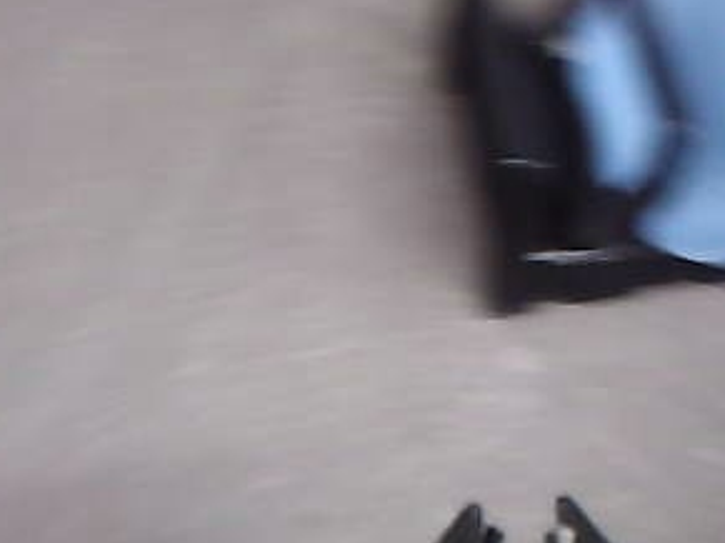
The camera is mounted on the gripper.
camera-to-spot at pixel (98, 376) distance: 14.8 in
camera-to-spot at pixel (681, 138) distance: 13.5 in
camera-to-spot at pixel (528, 509) distance: 13.5 in
camera-to-spot at pixel (713, 221) distance: 14.3 in
camera-to-spot at pixel (471, 156) distance: 16.7 in
